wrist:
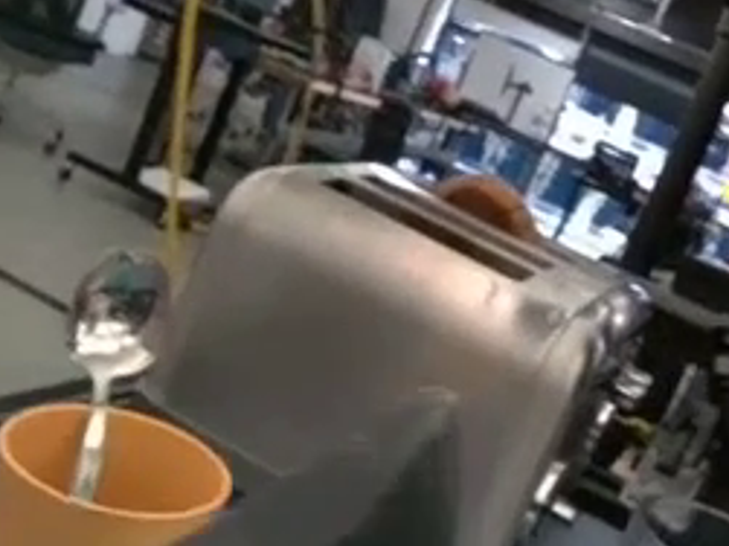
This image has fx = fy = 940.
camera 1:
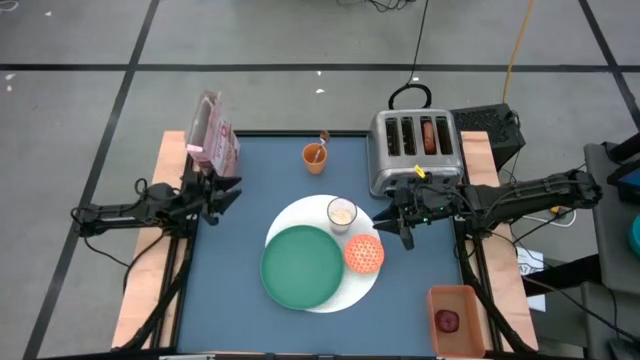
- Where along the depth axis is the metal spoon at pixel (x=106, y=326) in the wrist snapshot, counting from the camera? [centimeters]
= 39.6
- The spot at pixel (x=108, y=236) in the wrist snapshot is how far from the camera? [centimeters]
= 387.5
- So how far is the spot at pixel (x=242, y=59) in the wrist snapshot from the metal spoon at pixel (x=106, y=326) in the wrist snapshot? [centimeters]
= 426.7
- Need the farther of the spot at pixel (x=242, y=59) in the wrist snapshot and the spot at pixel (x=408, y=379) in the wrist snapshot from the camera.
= spot at pixel (x=242, y=59) in the wrist snapshot
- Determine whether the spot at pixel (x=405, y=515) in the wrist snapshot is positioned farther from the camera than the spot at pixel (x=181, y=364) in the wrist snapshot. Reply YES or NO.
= NO
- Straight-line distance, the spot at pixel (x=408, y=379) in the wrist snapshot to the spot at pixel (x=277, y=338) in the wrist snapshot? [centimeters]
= 8.0
